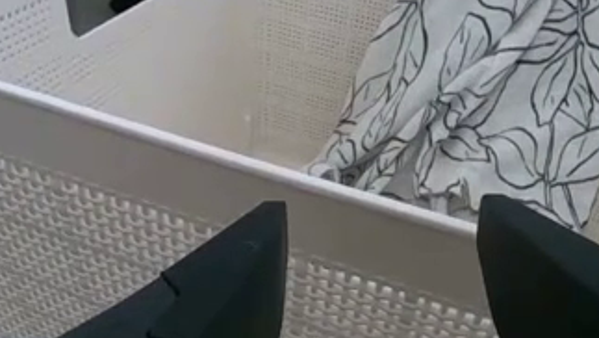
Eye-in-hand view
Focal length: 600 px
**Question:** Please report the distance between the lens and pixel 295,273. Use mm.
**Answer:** around 159 mm

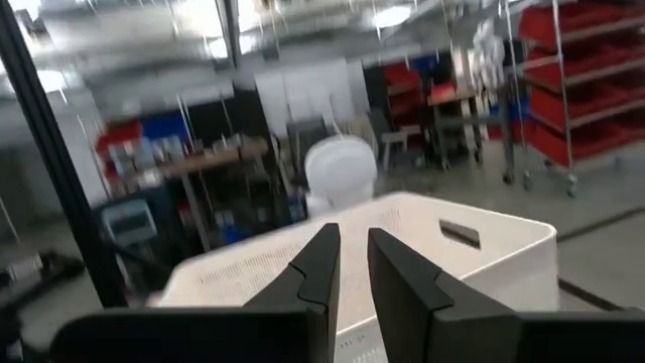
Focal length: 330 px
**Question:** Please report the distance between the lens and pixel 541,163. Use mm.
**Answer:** around 3120 mm

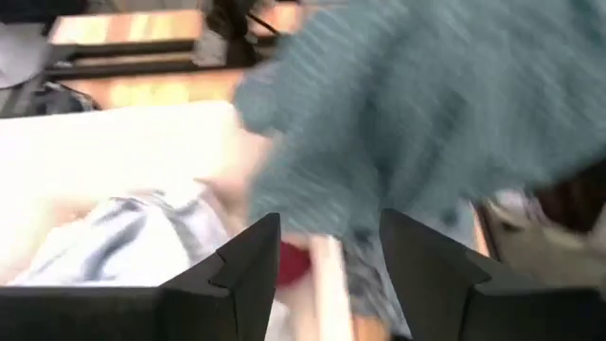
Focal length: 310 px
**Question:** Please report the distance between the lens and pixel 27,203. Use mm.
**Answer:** around 350 mm

